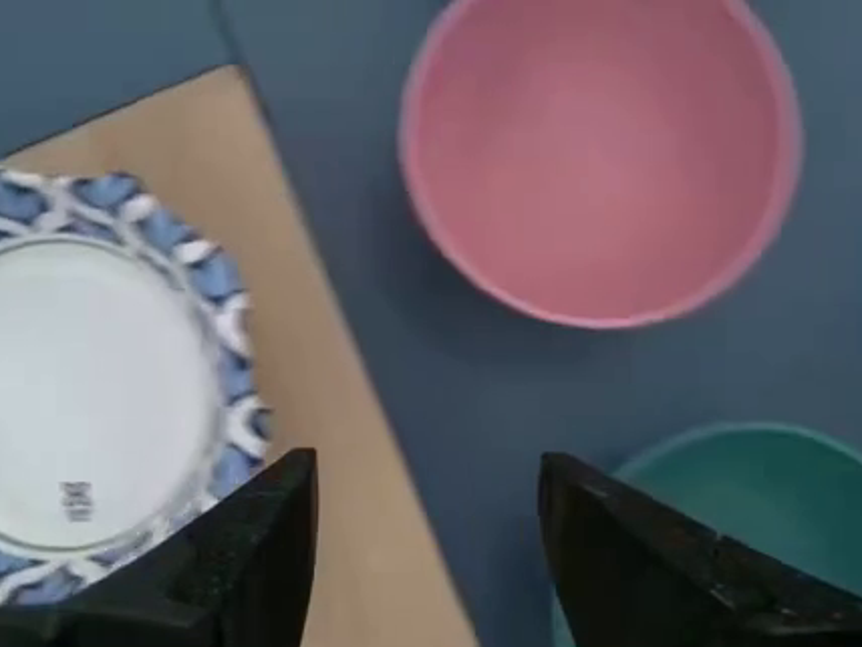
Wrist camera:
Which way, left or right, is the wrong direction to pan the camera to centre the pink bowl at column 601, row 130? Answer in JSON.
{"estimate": "left"}
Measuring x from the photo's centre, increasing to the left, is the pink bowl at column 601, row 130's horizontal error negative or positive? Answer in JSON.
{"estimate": "negative"}
